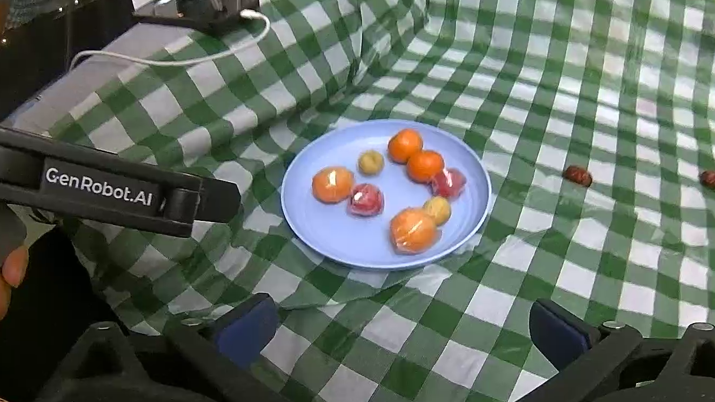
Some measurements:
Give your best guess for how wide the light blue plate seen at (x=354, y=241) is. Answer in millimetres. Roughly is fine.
about 196 millimetres
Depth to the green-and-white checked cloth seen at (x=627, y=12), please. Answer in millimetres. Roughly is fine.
about 502 millimetres
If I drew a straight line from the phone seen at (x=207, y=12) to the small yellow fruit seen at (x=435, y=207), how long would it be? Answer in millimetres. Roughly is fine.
about 316 millimetres
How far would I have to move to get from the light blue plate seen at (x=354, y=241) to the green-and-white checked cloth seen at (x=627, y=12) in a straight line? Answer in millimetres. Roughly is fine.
about 527 millimetres
